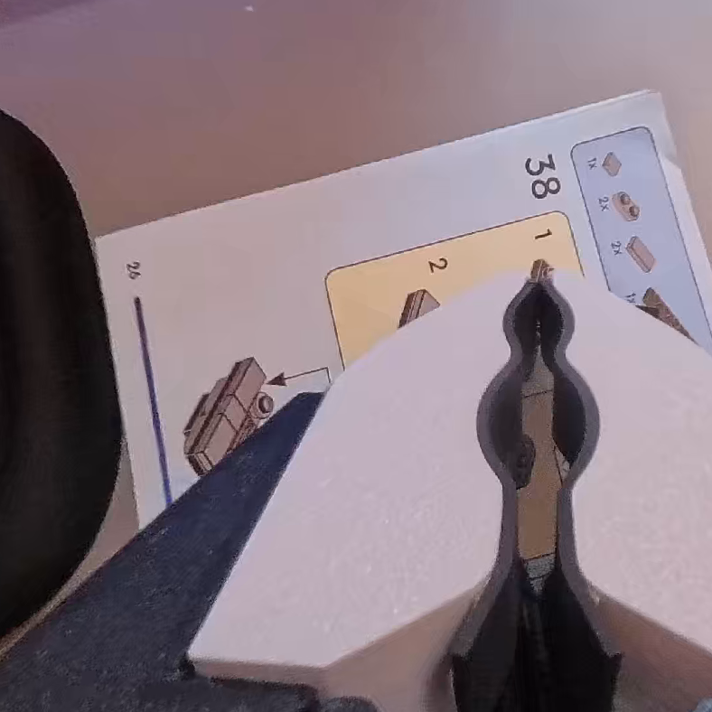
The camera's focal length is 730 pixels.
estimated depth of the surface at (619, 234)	6 inches
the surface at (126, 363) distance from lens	7 inches
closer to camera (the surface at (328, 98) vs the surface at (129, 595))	The surface at (129, 595)
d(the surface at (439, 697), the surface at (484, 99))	5 inches
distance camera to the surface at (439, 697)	3 inches
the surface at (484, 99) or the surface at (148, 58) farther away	The surface at (148, 58)
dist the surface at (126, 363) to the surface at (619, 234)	4 inches
